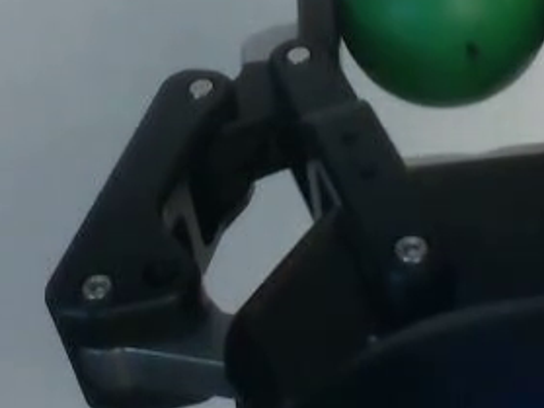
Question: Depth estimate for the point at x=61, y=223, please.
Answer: Around 52.6 centimetres.

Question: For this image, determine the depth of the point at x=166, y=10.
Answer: About 45.6 centimetres from the camera.

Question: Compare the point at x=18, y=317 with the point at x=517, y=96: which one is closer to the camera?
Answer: The point at x=517, y=96, it seems.

